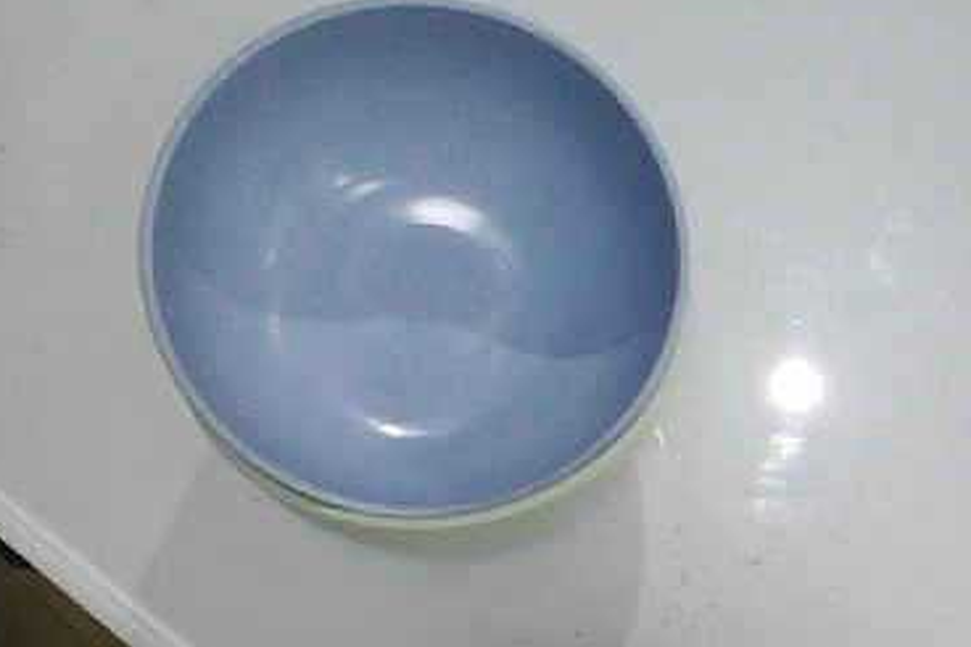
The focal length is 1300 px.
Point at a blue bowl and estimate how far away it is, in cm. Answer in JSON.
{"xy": [415, 233], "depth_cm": 38.7}
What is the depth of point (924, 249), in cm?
41.1
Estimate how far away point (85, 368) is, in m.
0.40
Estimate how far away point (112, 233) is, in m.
0.42
